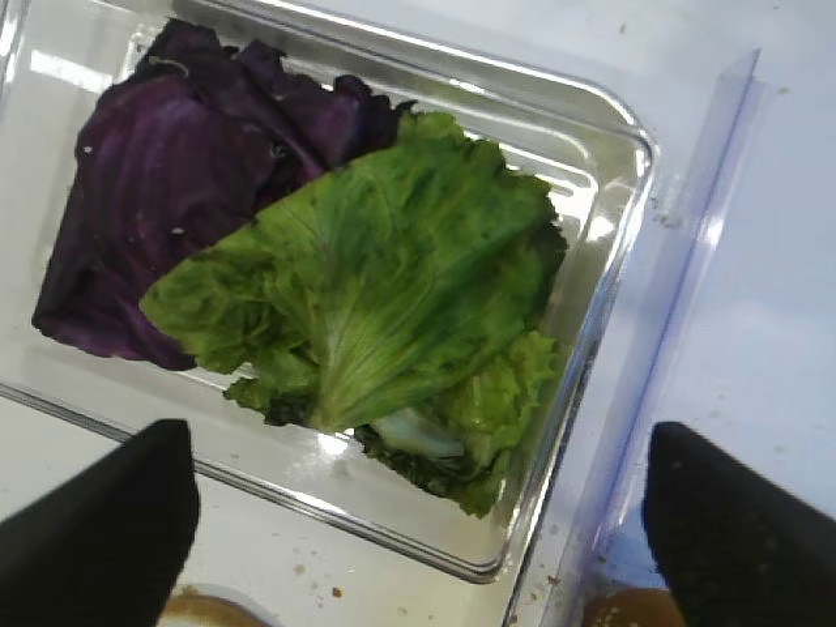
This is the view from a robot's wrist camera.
To move the lettuce onto the spot of the cabbage by the shortest path, which way does it go in the image, left or right?
Options: right | left
left
Taking x to grow rightward, would the offset dx = x_centre - x_object for the cabbage be negative or positive?
Options: negative | positive
positive
Trimming the picture strip by strip from its top, does the lettuce survive longer than the cabbage?
Options: no | yes
yes
